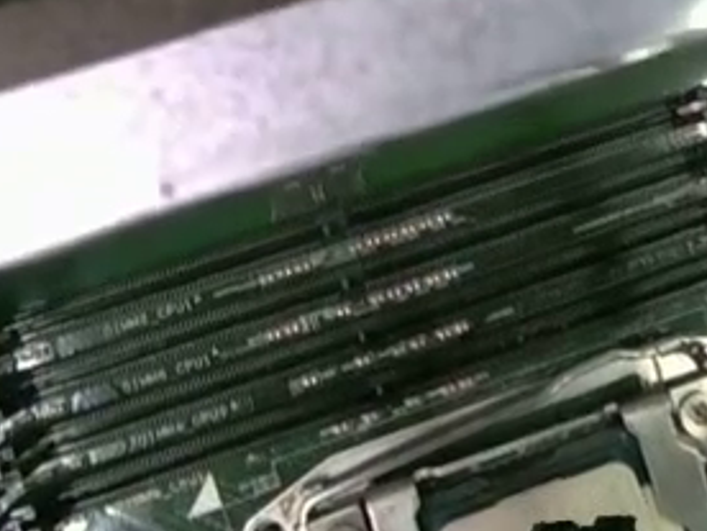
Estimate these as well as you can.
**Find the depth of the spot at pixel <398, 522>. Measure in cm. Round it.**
Depth: 19cm.

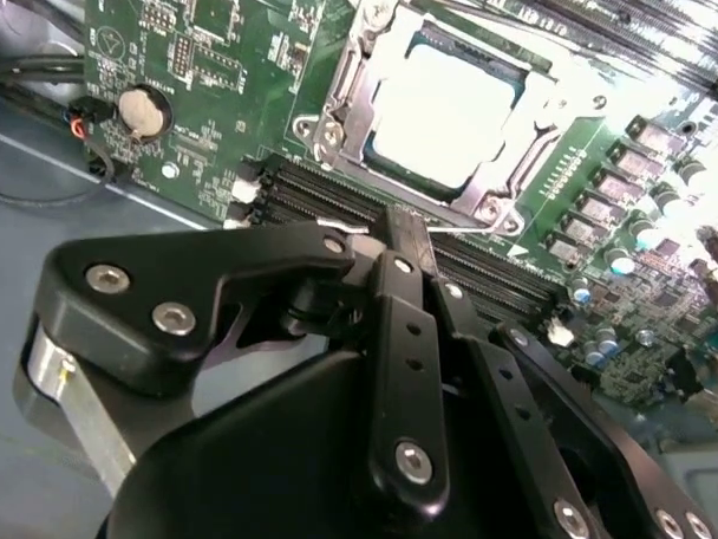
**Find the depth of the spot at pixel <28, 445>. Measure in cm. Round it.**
Depth: 13cm.

